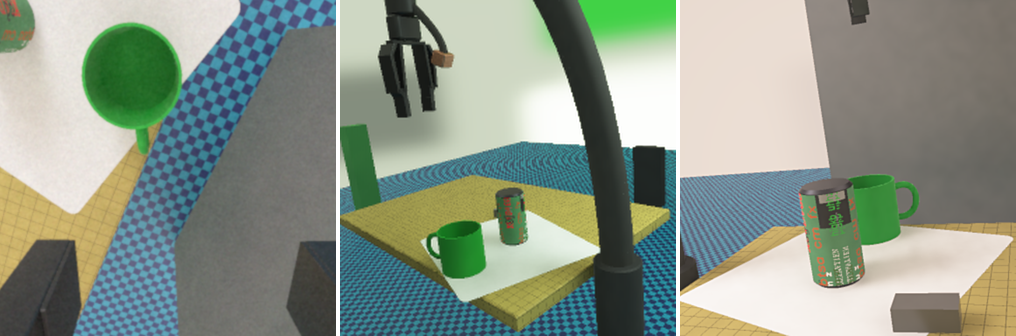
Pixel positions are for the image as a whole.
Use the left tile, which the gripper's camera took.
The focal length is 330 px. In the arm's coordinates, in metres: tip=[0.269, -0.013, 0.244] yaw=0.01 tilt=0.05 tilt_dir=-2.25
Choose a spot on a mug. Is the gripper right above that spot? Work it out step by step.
Mug: pixel (132, 77)
Where the gripper would land: (169, 97)
Offset right in the image ≈ -0.044 m
Offset up in the image ≈ 0.021 m
Image right, in the arm's axes = (cos(yaw), sin(yaw)) = (cos(0.01), sin(0.01)) = (1.000, 0.010)
Image up, in the arm's axes = (-sin(yaw), cos(yaw)) = (-0.010, 1.000)
Move = offset right × image right + offset up × image up = -0.044 × (1.000, 0.010) + 0.021 × (-0.010, 1.000) = (-0.044, 0.021) m
New position = tip + move = (0.269, -0.013) + (-0.044, 0.021) = (0.225, 0.008) m
Length of the move = √((-0.044)² + 0.021²) = 0.049 m
Lined up (within 0.02 m)? 0.049 ≥ 0.02, so no
